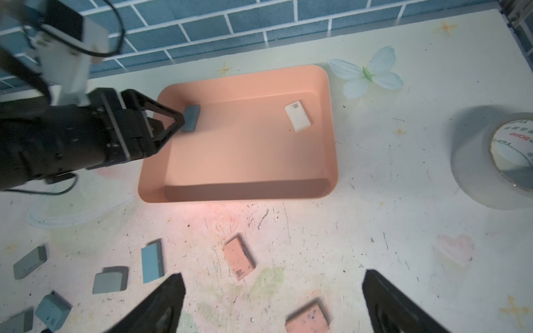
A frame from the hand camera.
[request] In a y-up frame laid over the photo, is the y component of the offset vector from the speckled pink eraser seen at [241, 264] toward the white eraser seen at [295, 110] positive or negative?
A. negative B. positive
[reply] B. positive
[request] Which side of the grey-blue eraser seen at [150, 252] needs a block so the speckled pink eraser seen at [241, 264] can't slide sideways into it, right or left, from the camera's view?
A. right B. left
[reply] A. right
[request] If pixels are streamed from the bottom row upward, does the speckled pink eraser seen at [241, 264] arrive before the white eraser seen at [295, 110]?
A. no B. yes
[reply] B. yes
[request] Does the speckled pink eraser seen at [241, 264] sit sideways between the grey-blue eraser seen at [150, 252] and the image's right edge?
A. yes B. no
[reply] A. yes
